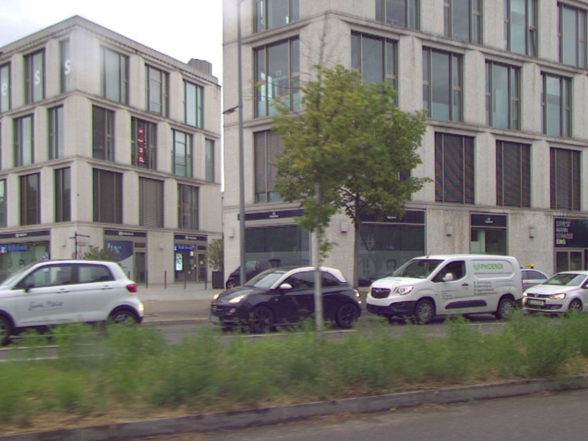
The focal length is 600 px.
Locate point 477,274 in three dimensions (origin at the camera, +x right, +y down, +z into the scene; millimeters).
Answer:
(5063, 1463, 16850)

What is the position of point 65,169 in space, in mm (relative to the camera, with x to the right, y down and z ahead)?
(-14649, -3113, 38455)

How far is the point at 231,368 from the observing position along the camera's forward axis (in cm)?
641

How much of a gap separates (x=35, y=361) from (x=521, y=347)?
6.27 m

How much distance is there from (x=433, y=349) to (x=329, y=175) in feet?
8.40

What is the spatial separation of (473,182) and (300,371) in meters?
26.7

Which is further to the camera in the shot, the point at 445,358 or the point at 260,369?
the point at 445,358

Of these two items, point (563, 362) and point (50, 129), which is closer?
point (563, 362)

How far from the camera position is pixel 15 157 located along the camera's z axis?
42199 mm

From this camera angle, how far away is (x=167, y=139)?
149 ft

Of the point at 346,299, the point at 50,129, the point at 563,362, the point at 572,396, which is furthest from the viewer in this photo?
the point at 50,129

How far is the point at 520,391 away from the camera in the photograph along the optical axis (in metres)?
7.41

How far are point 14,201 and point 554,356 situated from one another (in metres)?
40.4

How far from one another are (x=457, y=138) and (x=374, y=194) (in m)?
14.2

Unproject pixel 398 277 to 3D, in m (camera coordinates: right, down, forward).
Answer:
(2.73, 1.44, 15.88)

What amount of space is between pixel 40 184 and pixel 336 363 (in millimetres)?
37255

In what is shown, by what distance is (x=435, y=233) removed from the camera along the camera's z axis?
29701 mm

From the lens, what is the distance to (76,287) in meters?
11.6

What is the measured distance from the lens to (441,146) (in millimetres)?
30646

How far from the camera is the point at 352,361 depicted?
699 cm

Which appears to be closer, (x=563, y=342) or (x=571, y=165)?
(x=563, y=342)

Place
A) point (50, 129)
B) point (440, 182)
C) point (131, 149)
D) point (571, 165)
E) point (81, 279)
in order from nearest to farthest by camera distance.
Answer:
1. point (81, 279)
2. point (440, 182)
3. point (571, 165)
4. point (50, 129)
5. point (131, 149)

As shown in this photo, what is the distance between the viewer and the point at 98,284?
1178 cm
